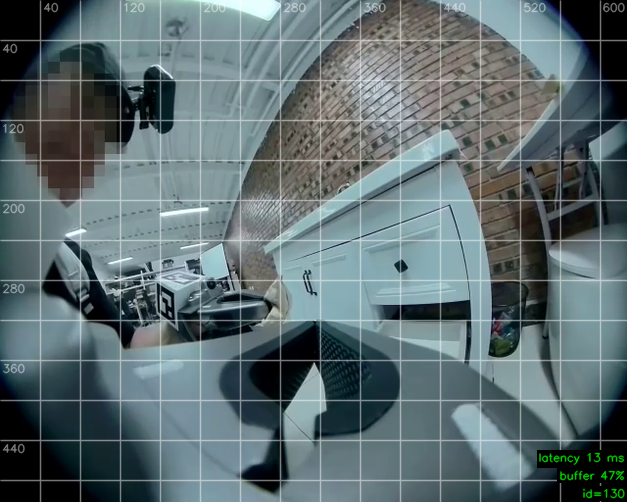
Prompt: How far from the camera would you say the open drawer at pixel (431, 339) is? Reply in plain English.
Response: Estimated at 32.6 cm.

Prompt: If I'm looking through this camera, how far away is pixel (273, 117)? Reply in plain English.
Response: Maybe 155.9 cm.

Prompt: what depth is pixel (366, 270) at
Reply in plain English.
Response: 45.4 cm or so.

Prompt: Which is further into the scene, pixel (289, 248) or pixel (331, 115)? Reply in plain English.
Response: Pixel (331, 115), I'd say.

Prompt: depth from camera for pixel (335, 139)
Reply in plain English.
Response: Its depth is about 96.7 cm.

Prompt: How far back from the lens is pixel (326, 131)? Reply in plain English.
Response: Close to 100.8 cm.

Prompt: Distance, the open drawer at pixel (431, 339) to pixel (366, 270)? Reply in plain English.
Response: 29.5 cm or so.

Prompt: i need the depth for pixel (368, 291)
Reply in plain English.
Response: Its depth is about 46.1 cm.

